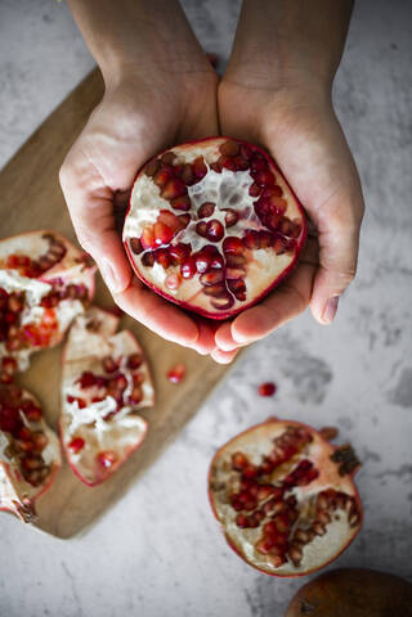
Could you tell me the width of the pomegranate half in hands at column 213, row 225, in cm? 8.3 cm.
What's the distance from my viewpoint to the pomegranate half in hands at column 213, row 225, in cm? 34.5 cm.
